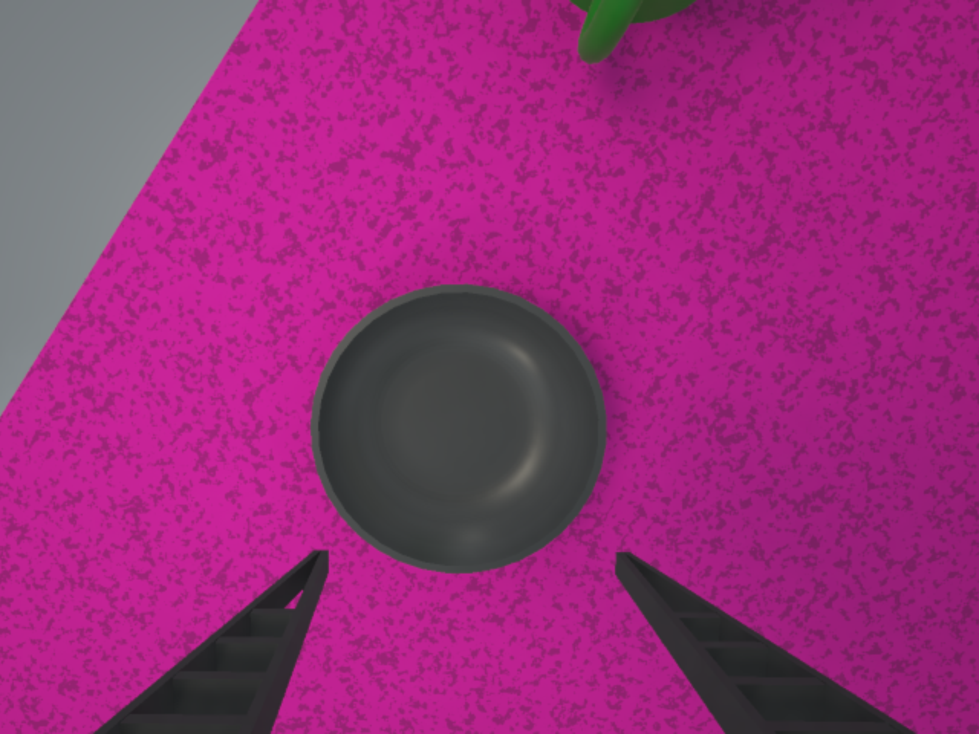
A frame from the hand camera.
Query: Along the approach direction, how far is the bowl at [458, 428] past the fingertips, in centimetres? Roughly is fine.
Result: about 10 centimetres
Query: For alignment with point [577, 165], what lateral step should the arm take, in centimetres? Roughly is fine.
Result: right: 5 centimetres
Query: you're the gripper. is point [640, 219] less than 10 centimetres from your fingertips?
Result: no
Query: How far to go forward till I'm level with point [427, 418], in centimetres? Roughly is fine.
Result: about 10 centimetres
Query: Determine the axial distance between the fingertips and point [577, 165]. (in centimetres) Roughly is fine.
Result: about 10 centimetres
